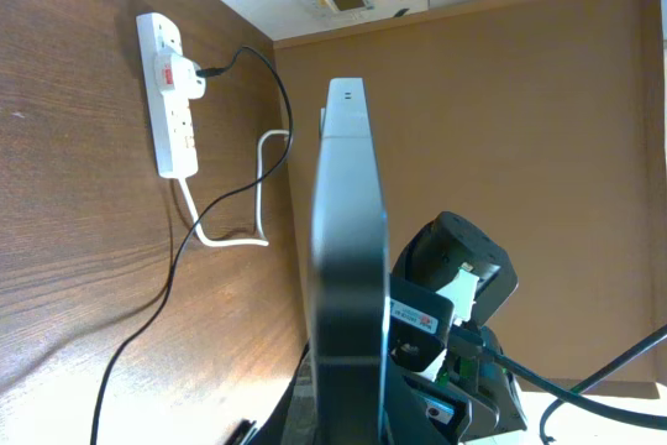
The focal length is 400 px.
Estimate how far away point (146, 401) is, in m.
0.470
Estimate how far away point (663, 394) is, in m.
0.831
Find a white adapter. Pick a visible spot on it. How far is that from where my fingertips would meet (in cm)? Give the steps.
Where the fingertips would meet: pixel (347, 364), depth ~ 9.5 cm
White adapter: pixel (173, 84), depth ~ 48.6 cm
Ahead = object depth - fingertip depth = 48.6 - 9.5 = 39.1 cm
Right of the fingertips ~ -21.6 cm
Down from the fingertips ~ -20.2 cm
Straight-line distance = sqrt(ahead**2 + right**2 + down**2) = sqrt(39.1**2 + (-21.6)**2 + (-20.2)**2) = 49.0 cm
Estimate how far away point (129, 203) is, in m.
0.466
